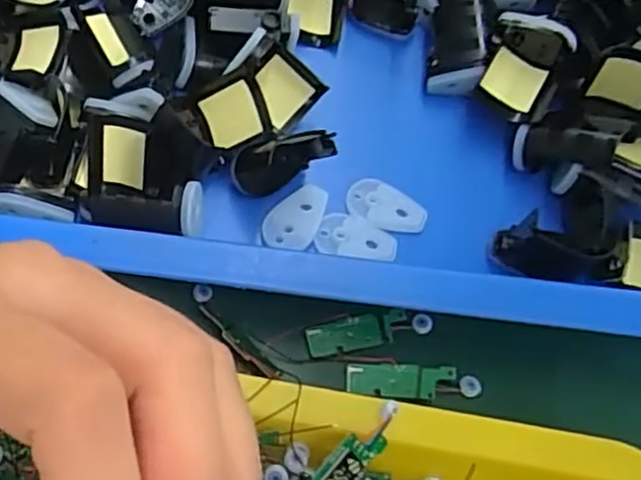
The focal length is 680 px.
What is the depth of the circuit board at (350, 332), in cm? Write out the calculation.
Edges: (304, 340), (407, 324)
Physical size ≈ 4.3 cm
Apparent size = sqrt((407 - 304)^2 + (340 - 324)^2) = 104 px
Depth = focal length * physical size / apparent size = 680 * 4.3 / 104 = 28.1 cm
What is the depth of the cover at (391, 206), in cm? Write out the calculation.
Edges: (348, 189), (425, 227)
Physical size ≈ 3.8 cm
Apparent size = sqrt((425 - 348)^2 + (227 - 189)^2) = 86 px
Depth = focal length * physical size / apparent size = 680 * 3.8 / 86 = 30.0 cm
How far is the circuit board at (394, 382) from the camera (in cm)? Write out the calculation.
Edges: (344, 378), (457, 385)
Physical size ≈ 4.6 cm
Apparent size = sqrt((457 - 344)^2 + (385 - 378)^2) = 113 px
Depth = focal length * physical size / apparent size = 680 * 4.6 / 113 = 27.7 cm
